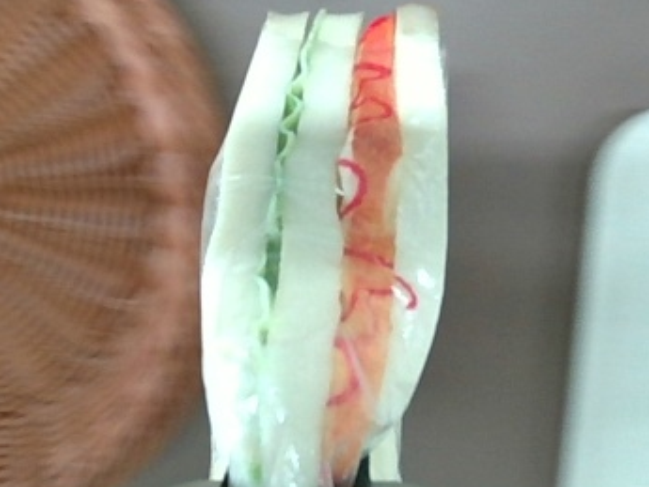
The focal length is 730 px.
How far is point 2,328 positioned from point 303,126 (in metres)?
0.238

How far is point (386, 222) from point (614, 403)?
0.246 meters

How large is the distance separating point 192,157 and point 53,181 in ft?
0.274

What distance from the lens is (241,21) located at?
0.987 feet

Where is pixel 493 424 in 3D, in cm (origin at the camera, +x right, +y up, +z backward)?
(8.0, -8.5, -34.3)

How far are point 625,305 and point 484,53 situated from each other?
5.10 inches

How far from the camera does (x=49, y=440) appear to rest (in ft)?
1.061

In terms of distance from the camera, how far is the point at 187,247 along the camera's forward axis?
27.4 cm

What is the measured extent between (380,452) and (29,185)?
0.760 feet

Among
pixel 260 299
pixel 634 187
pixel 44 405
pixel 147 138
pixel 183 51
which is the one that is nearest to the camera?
pixel 260 299

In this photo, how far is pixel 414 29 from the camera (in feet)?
0.531

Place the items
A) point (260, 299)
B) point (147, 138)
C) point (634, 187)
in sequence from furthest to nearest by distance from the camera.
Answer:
point (634, 187) → point (147, 138) → point (260, 299)

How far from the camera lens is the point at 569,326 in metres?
0.328

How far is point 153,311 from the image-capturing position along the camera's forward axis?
30.3cm

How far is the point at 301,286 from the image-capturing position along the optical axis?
131 millimetres

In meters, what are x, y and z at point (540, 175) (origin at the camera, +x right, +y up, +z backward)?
(0.094, 0.029, -0.311)

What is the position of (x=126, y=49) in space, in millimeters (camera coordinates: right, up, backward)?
(-69, 68, -258)

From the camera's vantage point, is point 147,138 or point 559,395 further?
point 559,395

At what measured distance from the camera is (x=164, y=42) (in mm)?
251

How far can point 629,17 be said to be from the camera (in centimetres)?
29.2

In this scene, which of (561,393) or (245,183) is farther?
(561,393)

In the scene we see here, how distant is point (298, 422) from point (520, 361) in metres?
0.230

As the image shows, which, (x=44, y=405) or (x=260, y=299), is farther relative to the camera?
(x=44, y=405)
